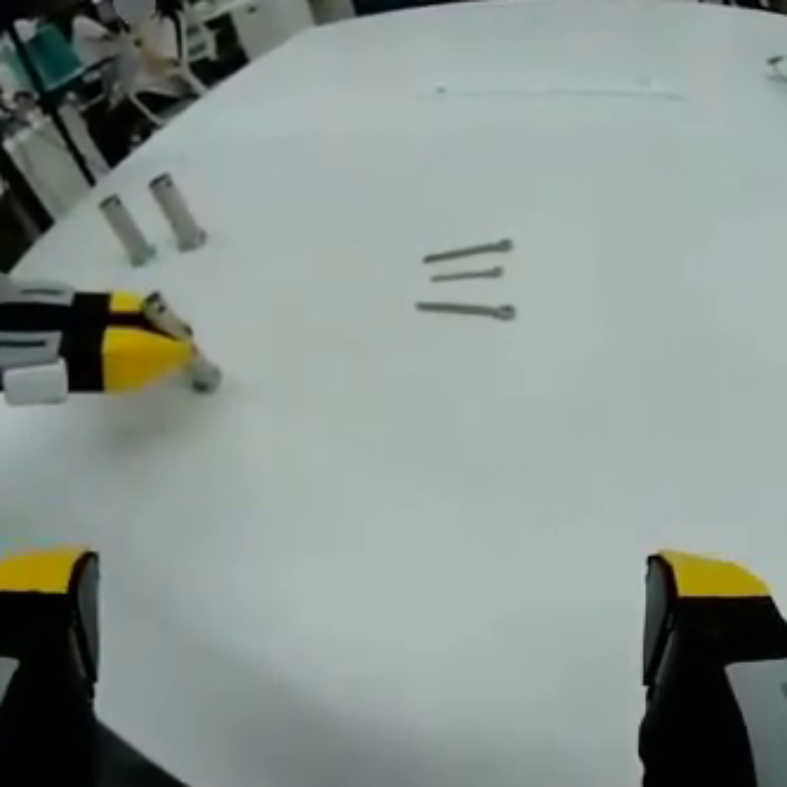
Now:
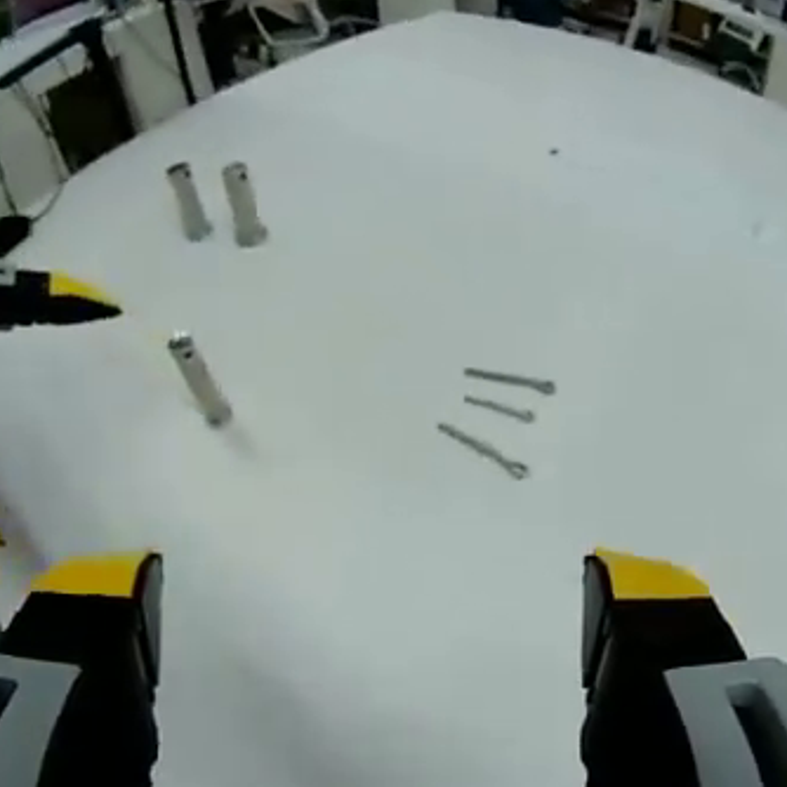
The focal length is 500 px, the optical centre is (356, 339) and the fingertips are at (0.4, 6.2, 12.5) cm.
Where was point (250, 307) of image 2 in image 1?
[210, 290]
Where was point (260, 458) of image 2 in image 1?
[254, 407]
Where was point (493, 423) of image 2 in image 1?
[465, 287]
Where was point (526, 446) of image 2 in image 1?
[503, 293]
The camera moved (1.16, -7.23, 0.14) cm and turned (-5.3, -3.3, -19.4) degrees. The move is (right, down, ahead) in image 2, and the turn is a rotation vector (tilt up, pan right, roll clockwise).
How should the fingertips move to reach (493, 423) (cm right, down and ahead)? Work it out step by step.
In image 1: (465, 287)
Lens distortion: small
With the camera's turn undone = (465, 287) rotated by (5.3, 3.3, 19.4) degrees = (516, 285)
Parallax in y = 285 - 423 = -138 px
Pixels from centre = 285 - 339 = -54 px
Depth = (focal length * move down - pixels from centre * move ahead) / parallax = (500 * (-7.23) - (-54) * 0.14) / (-138) = (-3615 - (-7.56)) / (-138) = -3607.44 / (-138) = 26.1 cm
Right of the camera ≈ 7.5 cm
Down from the camera ≈ 4.5 cm
From the fingertips = (right, down, depth) - fingertips = (7.5, 4.5, 26.1) - (0.4, 6.2, 12.5) = (7.1, -1.7, 13.6) cm
Would the fingertips close on that exact spot? no
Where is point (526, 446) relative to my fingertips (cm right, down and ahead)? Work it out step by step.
In image 1: (503, 293)
Lens distortion: small
With the camera's turn undone = (503, 293) rotated by (5.3, 3.3, 19.4) degrees = (551, 304)
Parallax in y = 304 - 446 = -142 px
Pixels from centre = 304 - 339 = -35 px
Depth = (focal length * move down - pixels from centre * move ahead) / parallax = (500 * (-7.23) - (-35) * 0.14) / (-142) = (-3615 - (-4.9)) / (-142) = -3610.1 / (-142) = 25.4 cm
Right of the camera ≈ 9.2 cm
Down from the camera ≈ 5.8 cm
From the fingertips = (right, down, depth) - fingertips = (9.2, 5.8, 25.4) - (0.4, 6.2, 12.5) = (8.8, -0.4, 12.9) cm
Would the fingertips close on that exact spot? no
